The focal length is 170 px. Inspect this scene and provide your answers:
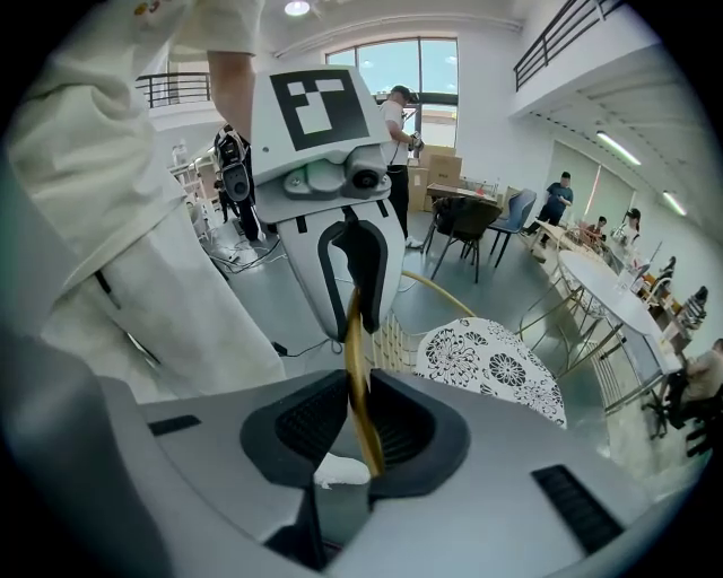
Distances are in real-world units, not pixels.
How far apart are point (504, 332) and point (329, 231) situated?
552 mm

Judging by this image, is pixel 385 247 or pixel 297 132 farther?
pixel 385 247

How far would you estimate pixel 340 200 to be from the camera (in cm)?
12.2

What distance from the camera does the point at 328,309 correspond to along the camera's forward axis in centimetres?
12.0

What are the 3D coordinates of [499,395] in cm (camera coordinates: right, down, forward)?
(31.8, 25.1, 28.9)

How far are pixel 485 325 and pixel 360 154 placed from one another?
1.749ft

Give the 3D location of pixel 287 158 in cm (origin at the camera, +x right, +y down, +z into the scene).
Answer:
(-4.2, -7.4, 7.9)

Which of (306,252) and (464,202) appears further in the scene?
(464,202)

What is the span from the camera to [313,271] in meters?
0.118

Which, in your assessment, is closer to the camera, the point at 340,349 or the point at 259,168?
the point at 259,168

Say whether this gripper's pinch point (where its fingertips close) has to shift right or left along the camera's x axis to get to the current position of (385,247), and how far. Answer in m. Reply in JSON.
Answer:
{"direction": "right", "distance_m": 0.028}

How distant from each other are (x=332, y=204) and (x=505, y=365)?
517 mm

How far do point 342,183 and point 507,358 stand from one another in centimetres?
53.2

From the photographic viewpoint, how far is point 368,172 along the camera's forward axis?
0.340 ft

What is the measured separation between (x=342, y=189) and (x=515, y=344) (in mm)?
563

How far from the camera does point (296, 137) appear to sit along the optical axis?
7.7 centimetres

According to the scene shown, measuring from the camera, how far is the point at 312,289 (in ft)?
0.389

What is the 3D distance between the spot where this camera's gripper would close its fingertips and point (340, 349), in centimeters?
98.8

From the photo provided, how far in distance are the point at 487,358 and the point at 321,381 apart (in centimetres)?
46.5

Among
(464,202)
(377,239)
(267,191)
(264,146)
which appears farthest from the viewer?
(464,202)

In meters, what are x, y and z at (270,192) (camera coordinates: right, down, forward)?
(-0.064, -0.066, 0.102)

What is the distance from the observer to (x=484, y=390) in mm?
311

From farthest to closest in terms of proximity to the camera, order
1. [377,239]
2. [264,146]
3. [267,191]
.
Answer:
[377,239] → [267,191] → [264,146]

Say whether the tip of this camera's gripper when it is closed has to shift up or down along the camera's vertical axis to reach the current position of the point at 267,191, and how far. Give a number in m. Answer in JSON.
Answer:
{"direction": "up", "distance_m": 0.120}

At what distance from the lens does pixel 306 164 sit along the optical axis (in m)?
0.097

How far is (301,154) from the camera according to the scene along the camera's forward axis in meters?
0.082

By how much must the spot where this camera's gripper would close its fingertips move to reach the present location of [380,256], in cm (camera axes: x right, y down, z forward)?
(2.3, -7.9, 3.8)
